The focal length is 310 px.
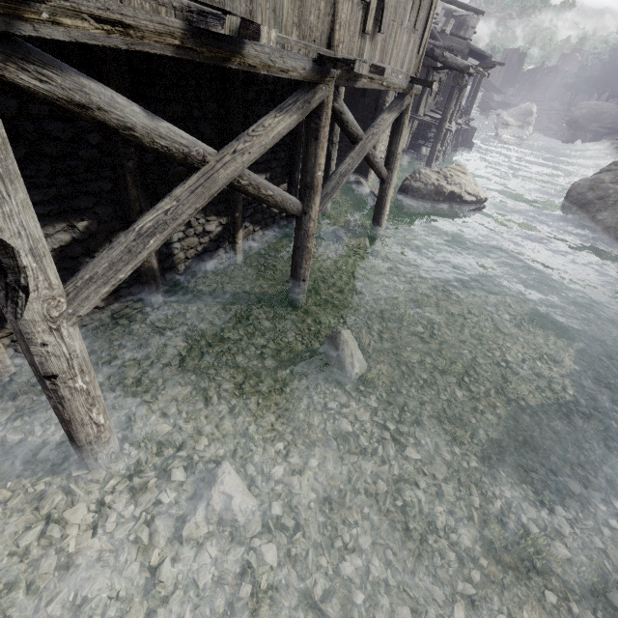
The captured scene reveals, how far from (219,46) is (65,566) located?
567 centimetres

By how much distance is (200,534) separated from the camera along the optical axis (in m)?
3.72

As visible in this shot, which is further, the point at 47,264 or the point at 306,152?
the point at 306,152

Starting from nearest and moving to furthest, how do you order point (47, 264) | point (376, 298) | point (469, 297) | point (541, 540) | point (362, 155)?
point (47, 264)
point (541, 540)
point (362, 155)
point (376, 298)
point (469, 297)

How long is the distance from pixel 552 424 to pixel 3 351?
9.50m

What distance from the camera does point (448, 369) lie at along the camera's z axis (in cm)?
665

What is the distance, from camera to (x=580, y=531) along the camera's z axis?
179 inches

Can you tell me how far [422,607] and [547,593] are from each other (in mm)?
1699

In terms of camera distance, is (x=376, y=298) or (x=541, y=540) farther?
(x=376, y=298)

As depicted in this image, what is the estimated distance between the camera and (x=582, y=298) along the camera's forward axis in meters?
10.1

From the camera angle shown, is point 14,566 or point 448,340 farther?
point 448,340

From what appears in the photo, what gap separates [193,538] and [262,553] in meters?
0.84

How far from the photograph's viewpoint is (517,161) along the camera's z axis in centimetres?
2708

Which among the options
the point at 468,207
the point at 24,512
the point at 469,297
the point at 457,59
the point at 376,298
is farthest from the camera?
the point at 457,59

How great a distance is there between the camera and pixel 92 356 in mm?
5297

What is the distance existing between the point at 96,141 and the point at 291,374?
15.7ft

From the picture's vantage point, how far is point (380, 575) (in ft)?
12.3

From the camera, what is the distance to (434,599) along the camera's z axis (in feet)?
12.0

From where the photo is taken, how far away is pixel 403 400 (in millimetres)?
5875

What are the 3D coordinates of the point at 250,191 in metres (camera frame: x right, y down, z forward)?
(-0.88, -1.76, 4.65)

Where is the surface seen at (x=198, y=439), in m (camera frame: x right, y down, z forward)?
(-1.64, 1.94, 4.59)

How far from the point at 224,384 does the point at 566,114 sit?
79650 mm

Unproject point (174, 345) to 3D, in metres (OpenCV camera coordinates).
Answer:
(-2.55, 0.68, 5.84)
